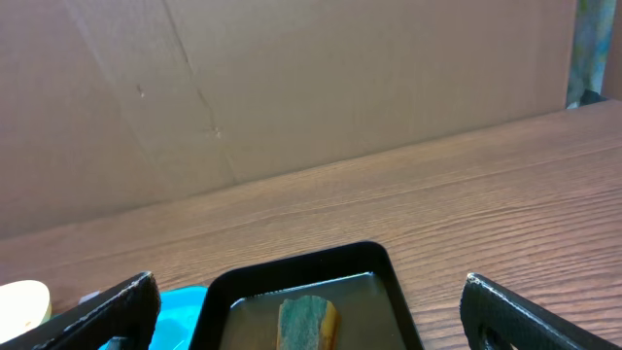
**Question:** I need to line up with the sponge near (305, 324). How far sideways, in cm?
**Answer:** Should be 0.3 cm left.

**Question:** How far is the sponge near (305, 324) in front of your fingers, counting only the gripper's forward direction, in cm?
**Answer:** 12.0 cm from the fingertips.

